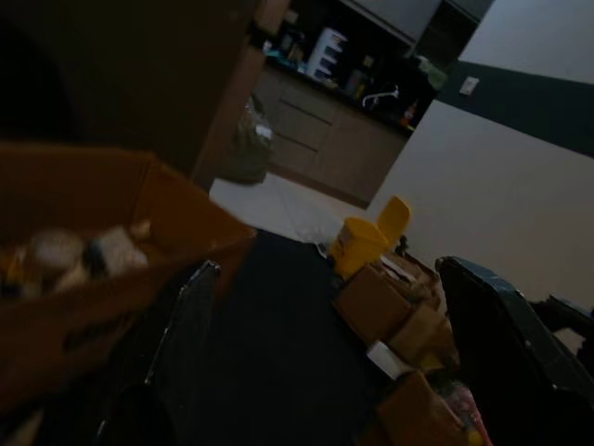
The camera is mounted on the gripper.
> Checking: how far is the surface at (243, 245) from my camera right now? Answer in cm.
64.0 centimeters
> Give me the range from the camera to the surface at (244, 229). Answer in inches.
27.1 inches
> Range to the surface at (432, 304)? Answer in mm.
1388 millimeters
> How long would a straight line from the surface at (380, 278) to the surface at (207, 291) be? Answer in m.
1.358 meters
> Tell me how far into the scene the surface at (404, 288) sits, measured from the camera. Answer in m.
1.372 meters
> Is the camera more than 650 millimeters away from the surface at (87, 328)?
no
